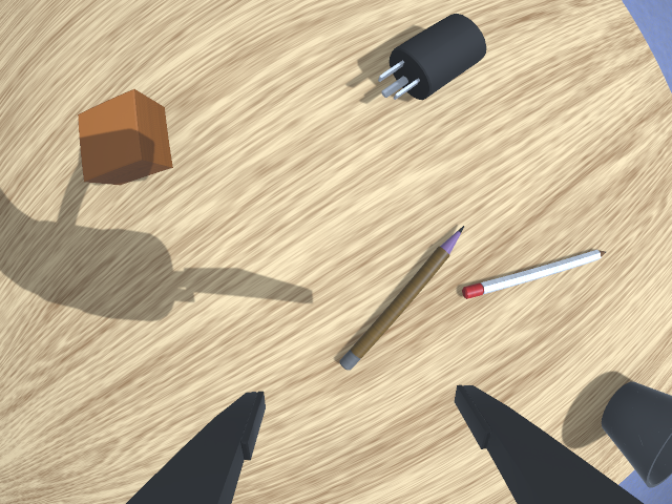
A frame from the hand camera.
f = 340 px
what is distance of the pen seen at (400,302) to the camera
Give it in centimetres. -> 19.4cm
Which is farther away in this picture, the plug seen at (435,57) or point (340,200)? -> Point (340,200)
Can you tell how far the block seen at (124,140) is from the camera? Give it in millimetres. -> 146mm
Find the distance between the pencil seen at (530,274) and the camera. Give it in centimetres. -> 19.6cm
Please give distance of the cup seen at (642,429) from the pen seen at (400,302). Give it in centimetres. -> 23.5cm
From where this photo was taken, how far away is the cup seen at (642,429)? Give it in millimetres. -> 168mm
